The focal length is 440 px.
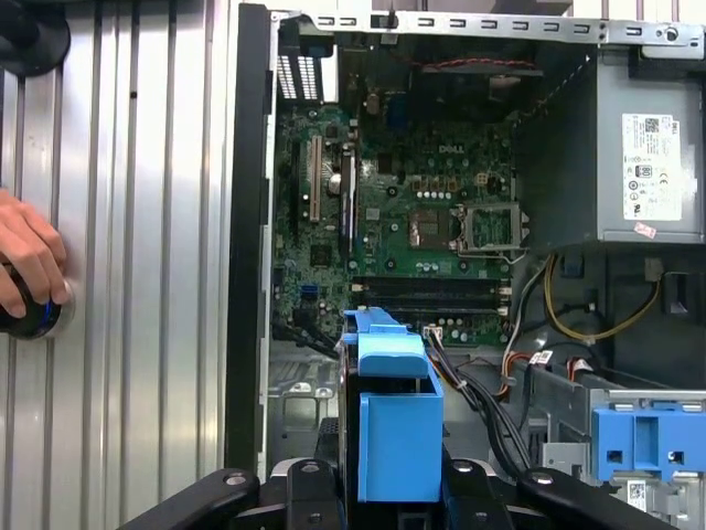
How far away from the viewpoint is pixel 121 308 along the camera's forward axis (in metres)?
0.461

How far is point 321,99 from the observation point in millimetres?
445

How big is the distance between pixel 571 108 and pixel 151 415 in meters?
0.491

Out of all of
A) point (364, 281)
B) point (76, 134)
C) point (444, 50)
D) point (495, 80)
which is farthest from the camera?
point (76, 134)

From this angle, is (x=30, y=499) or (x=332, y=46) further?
(x=30, y=499)

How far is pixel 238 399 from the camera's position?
0.936 ft

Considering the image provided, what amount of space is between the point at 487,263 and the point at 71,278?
43.8 centimetres

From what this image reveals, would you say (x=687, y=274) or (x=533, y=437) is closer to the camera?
(x=687, y=274)

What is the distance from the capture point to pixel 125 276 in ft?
1.516

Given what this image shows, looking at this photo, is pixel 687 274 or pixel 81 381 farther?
pixel 81 381

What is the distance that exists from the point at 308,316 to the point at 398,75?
223 mm

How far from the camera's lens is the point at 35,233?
42.7cm

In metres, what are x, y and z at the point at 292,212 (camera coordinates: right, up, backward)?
(-0.058, 0.058, -0.446)

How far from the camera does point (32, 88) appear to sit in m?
0.468

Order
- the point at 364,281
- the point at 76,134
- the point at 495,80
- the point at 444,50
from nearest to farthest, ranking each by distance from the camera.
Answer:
the point at 444,50, the point at 495,80, the point at 364,281, the point at 76,134

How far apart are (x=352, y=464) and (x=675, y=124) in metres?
0.349

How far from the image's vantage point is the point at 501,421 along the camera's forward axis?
0.373 m

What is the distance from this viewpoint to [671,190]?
313 millimetres

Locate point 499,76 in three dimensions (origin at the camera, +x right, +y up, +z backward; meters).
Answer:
(0.111, 0.145, -0.326)

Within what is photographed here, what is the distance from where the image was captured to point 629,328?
412 mm

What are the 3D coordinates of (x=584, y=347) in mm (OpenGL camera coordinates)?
(239, -79, -445)

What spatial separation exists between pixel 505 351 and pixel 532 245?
109 mm

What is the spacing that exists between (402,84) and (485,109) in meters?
0.078
